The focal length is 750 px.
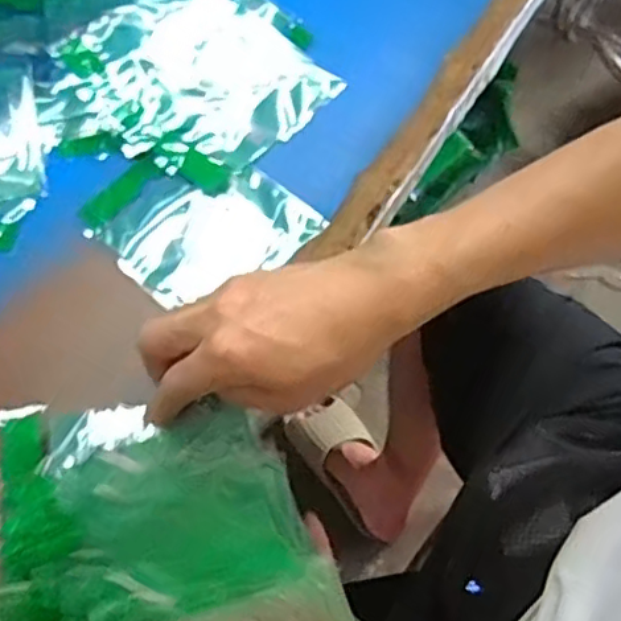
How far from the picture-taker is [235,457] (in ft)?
1.357

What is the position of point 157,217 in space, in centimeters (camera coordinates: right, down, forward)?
(-10.0, -6.2, 49.3)

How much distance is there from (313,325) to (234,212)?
144 millimetres

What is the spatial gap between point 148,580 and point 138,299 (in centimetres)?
17.6

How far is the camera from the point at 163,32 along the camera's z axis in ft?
1.773

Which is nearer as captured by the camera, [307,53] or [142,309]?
[142,309]

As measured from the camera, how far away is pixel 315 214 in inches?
19.17

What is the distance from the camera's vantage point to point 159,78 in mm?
529

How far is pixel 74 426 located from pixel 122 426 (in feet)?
0.085

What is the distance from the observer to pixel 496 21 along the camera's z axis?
1.820 feet

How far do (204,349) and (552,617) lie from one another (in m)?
0.280

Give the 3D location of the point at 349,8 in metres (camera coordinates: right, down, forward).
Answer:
(0.030, -0.231, 0.558)

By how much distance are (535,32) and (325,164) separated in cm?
112.0

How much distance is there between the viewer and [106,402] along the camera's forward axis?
17.53 inches

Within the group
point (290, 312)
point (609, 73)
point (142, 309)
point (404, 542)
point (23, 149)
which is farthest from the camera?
point (609, 73)

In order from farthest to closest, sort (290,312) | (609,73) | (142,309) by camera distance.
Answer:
(609,73)
(142,309)
(290,312)

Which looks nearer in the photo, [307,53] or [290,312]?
[290,312]

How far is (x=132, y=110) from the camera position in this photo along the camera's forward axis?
20.42 inches

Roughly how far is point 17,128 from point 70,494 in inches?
10.35

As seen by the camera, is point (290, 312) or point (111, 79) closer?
point (290, 312)

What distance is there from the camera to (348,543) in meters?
1.153

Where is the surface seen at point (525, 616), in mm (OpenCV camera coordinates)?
(142, 201, 497)

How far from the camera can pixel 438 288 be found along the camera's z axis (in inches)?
14.48
